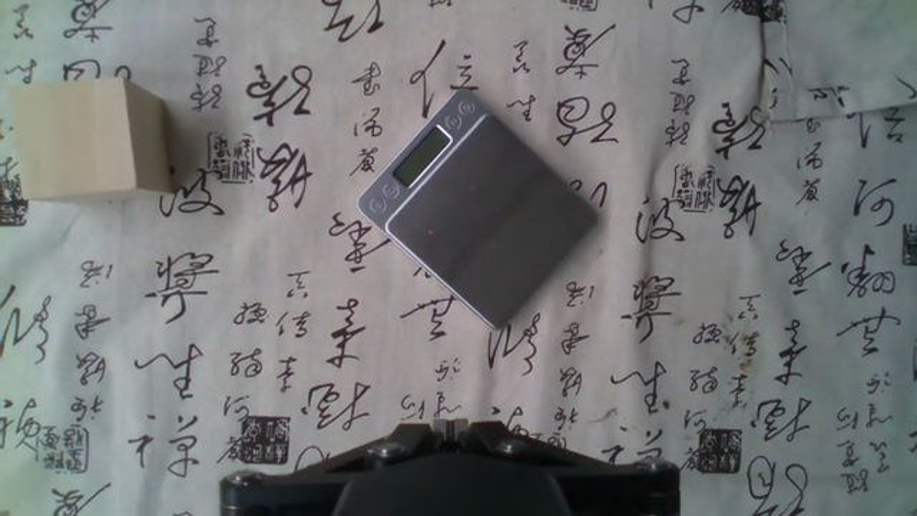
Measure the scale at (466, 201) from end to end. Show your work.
True size ~ 12.2 cm
Opposite edges: (408, 145), (549, 273)
Apparent size = sqrt((549 - 408)**2 + (273 - 145)**2) = 190 px
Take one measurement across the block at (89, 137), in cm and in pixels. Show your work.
True size ~ 6.2 cm
Opposite edges: (85, 80), (95, 198)
Apparent size = sqrt((95 - 85)**2 + (198 - 80)**2) = 118 px
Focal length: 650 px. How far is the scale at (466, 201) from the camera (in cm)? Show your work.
Distance from the camera = focal length * true size / apparent size = 650 * 12.2 / 190 = 41.7 cm
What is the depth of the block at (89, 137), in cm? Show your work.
Distance from the camera = focal length * true size / apparent size = 650 * 6.2 / 118 = 34.2 cm
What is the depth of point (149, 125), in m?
0.374
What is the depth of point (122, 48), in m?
0.396
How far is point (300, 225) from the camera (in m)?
0.411
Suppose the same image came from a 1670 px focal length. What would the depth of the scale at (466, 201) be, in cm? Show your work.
Distance from the camera = focal length * true size / apparent size = 1670 * 12.2 / 190 = 107.2 cm
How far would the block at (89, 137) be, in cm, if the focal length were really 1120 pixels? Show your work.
Distance from the camera = focal length * true size / apparent size = 1120 * 6.2 / 118 = 58.8 cm
